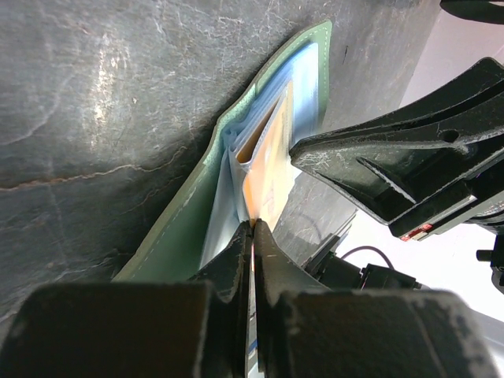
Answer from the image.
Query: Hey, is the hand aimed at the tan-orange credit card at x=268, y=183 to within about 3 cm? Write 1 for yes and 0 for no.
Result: 1
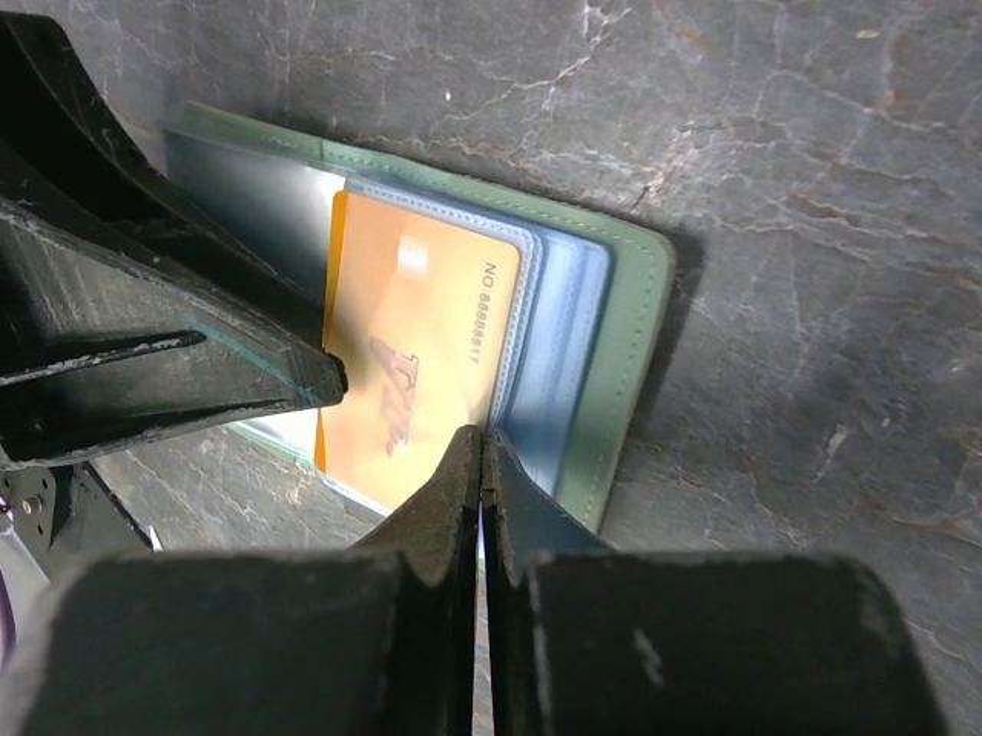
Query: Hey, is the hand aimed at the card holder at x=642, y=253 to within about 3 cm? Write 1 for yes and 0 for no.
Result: 0
